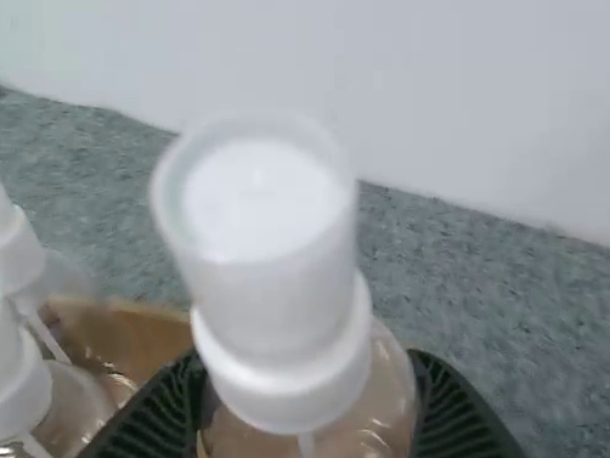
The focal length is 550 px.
The camera is separated from the spot at pixel <458, 159> by 0.38 m.
The estimated distance from the spot at pixel <591, 101> to the spot at pixel <84, 97> is 0.38 m.
The spot at pixel <464, 331> lies at roughly 0.30 m from the camera.
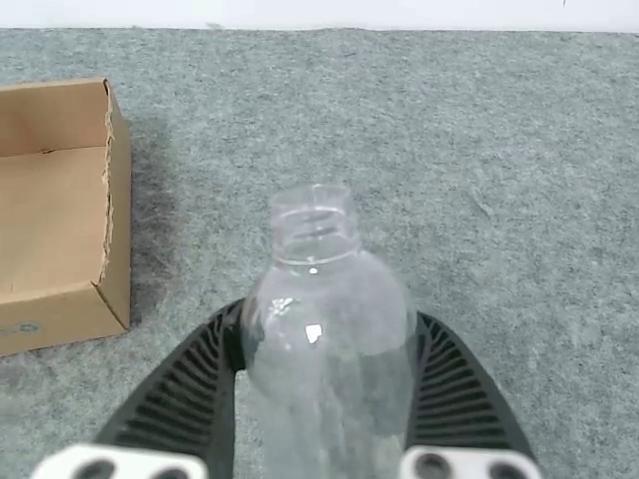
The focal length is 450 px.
The camera is separated from the spot at pixel <311, 92> by 0.37 m.
The estimated distance from the spot at pixel <532, 142> to the spot at pixel <603, 22> is 0.23 m.
The spot at pixel <532, 142> lies at roughly 0.34 m from the camera.
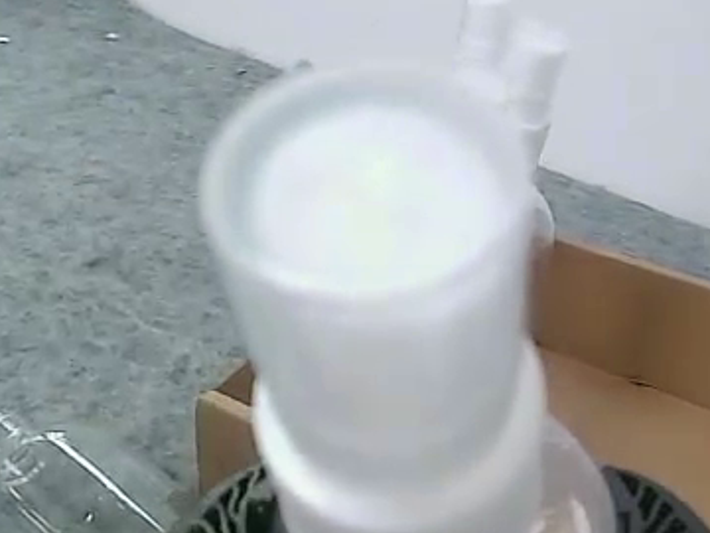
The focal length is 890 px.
The camera is separated from the spot at pixel <60, 314> by 0.42 m.
The estimated distance from the spot at pixel <671, 125> to the spot at pixel <578, 498> is 0.48 m.
The spot at pixel <578, 498> lies at roughly 0.11 m from the camera.
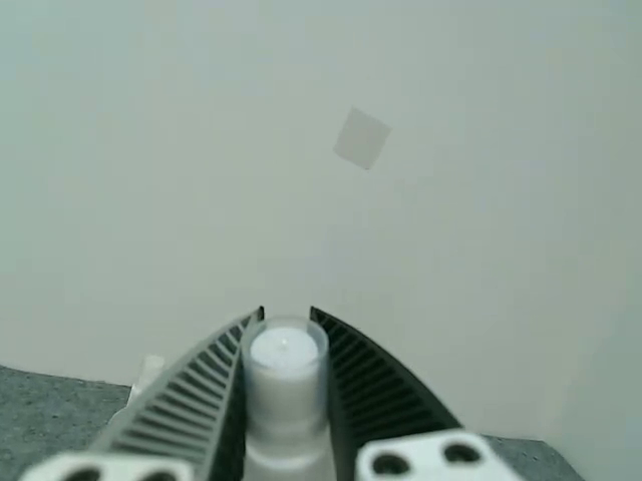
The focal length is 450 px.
The camera is separated from the spot at pixel <527, 271> by 0.63 m.
The estimated distance from the spot at pixel <432, 421> to the spot at pixel <41, 318> is 0.47 m.
The spot at pixel <24, 251> lies at roughly 0.43 m from the camera.
